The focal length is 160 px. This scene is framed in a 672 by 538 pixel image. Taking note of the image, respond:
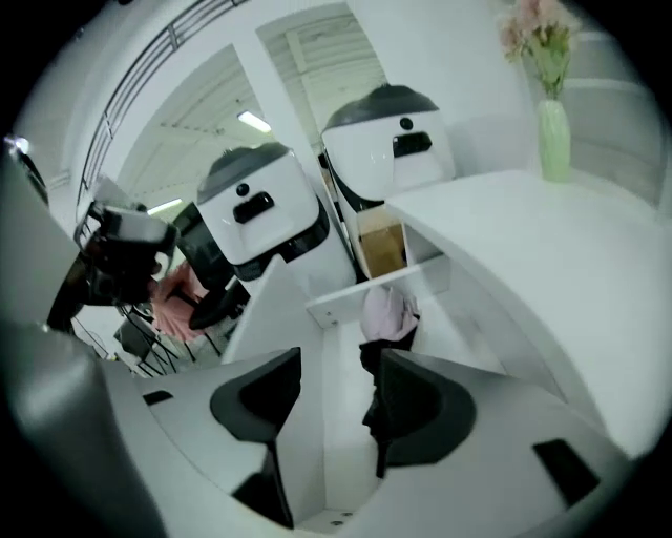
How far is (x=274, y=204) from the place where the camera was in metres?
0.610

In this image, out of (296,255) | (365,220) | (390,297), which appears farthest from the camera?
(296,255)

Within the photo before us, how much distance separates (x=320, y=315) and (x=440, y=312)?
0.798 feet

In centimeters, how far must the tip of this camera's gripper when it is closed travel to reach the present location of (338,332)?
22.8

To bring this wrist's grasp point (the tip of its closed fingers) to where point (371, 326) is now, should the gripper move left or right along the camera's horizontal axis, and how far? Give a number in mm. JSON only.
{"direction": "right", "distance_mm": 63}

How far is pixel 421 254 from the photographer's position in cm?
28.4

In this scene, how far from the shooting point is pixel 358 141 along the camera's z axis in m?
0.486

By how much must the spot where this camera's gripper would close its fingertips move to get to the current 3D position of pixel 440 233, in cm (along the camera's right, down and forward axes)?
(9.5, -8.3, 1.2)

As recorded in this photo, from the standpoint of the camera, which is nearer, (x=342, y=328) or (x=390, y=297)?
(x=390, y=297)

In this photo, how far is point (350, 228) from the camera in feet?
2.807

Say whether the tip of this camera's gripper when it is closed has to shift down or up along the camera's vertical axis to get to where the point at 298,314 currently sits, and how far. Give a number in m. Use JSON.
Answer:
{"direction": "down", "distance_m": 0.030}

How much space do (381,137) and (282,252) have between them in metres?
0.634

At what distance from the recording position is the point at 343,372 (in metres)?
0.252

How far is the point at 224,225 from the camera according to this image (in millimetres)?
578

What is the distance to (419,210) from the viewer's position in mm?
170

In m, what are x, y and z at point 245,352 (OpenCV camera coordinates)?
(-0.103, 0.094, 0.151)

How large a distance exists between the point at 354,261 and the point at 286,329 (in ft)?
2.653

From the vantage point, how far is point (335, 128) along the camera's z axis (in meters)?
0.490

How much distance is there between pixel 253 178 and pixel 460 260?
0.694 meters

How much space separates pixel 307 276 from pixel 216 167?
0.648 metres

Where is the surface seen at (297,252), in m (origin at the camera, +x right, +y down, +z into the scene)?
(-0.187, -0.079, 0.740)

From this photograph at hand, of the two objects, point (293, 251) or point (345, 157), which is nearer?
point (345, 157)

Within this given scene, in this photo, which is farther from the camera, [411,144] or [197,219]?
[197,219]

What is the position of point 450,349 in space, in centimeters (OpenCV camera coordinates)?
(19.6, 13.7, 21.8)

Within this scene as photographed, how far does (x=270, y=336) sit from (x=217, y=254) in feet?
4.220

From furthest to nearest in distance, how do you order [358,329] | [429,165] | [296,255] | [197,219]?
[197,219]
[296,255]
[429,165]
[358,329]

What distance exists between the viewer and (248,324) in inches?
6.71
